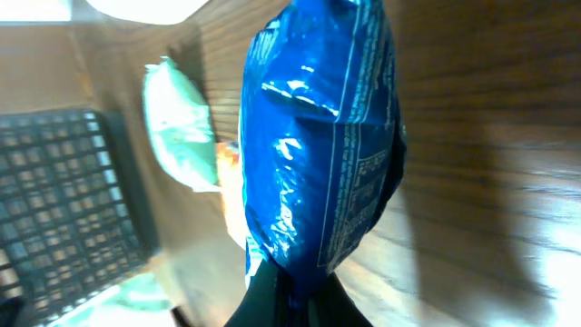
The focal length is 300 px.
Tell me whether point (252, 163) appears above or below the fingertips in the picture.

In the picture, point (252, 163) is above the fingertips.

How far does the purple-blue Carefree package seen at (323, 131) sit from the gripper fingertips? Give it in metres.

I estimate 0.054 meters.

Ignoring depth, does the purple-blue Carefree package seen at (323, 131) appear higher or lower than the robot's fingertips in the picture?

The purple-blue Carefree package seen at (323, 131) is higher in the picture.

